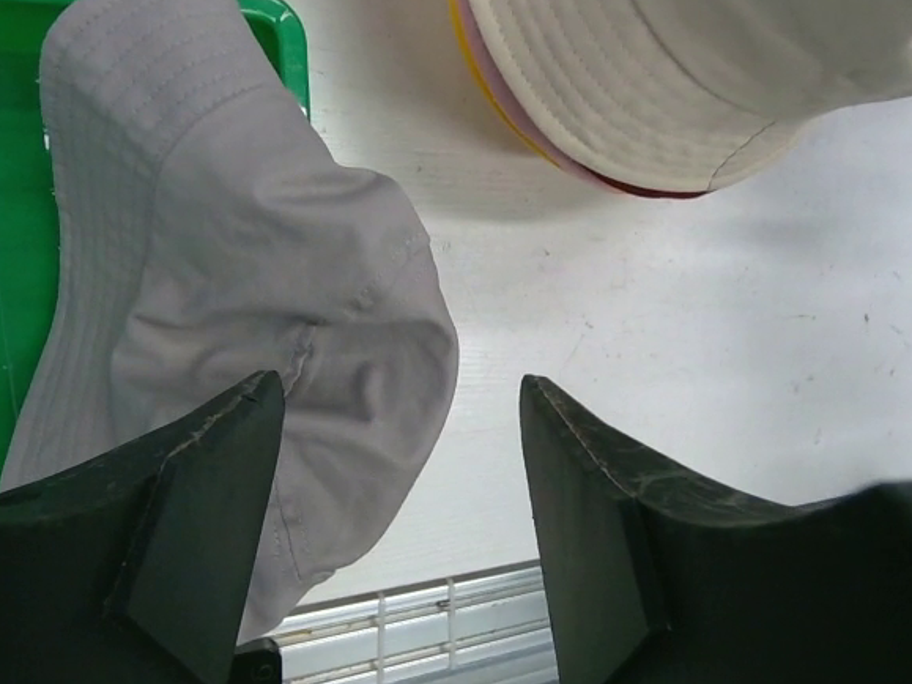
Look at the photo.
<question>I need to center on the hat at column 224, row 254. Shift left or right?</question>
<answer>Left</answer>
<question>Along the gripper's pointing direction, how far is the fingertip plane from the hat at column 224, row 254? (Unit: metres)</question>
<answer>0.062 metres</answer>
